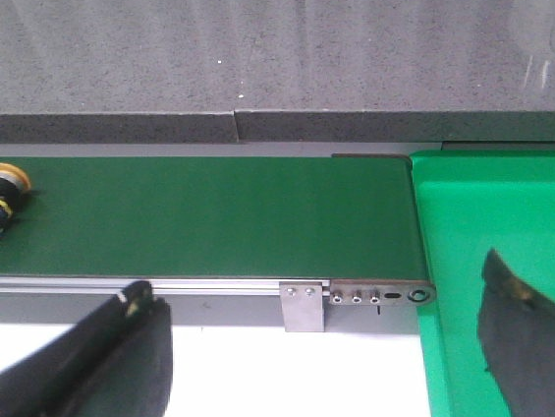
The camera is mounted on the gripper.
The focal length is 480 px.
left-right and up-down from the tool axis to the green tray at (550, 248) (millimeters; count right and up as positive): 228, -160
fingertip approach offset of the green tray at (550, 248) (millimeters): 325
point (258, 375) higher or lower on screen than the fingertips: lower
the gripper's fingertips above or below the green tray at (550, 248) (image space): below
